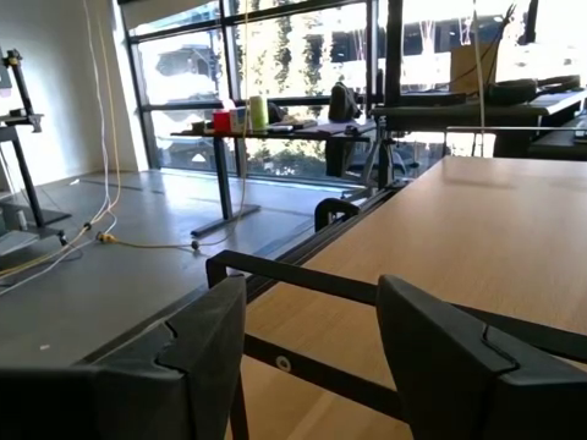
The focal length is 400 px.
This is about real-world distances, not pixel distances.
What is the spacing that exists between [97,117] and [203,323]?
15.623 ft

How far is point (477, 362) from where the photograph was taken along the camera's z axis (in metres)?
0.063

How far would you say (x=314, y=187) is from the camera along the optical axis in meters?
3.498

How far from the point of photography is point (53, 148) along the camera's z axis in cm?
387.4

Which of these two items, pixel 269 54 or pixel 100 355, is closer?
pixel 100 355

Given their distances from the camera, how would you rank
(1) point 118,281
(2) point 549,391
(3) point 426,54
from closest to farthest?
(2) point 549,391
(1) point 118,281
(3) point 426,54

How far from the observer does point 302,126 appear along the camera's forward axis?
2205 millimetres

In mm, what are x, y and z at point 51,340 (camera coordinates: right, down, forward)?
(-1049, 523, 1659)

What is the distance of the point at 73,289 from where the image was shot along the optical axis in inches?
81.04

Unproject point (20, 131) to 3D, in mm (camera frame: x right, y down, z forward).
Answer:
(-1921, -624, 2686)

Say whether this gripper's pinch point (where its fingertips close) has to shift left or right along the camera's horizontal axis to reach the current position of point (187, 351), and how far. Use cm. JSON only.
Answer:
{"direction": "left", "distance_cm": 2.3}

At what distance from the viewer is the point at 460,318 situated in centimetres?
7.8

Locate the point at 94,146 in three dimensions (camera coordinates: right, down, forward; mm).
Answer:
(-2165, -806, 4210)

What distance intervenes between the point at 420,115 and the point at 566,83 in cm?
47.9

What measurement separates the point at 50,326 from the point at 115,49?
3.269 meters

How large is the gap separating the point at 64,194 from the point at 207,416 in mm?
4276

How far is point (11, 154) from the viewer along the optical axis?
336.0 centimetres

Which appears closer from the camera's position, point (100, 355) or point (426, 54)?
point (100, 355)

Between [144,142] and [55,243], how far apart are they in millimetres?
2045

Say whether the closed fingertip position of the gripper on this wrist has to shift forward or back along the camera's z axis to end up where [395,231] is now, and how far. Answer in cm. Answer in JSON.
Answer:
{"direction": "forward", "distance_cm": 39.9}

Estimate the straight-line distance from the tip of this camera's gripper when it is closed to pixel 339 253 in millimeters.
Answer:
356

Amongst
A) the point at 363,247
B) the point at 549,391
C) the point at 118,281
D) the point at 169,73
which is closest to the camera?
the point at 549,391

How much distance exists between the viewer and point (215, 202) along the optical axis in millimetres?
3295

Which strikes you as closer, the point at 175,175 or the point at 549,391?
the point at 549,391

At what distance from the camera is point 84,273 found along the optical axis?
221.8cm

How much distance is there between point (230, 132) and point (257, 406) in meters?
2.109

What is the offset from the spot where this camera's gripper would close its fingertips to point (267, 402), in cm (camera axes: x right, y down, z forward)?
(-2.7, 12.7, 20.6)
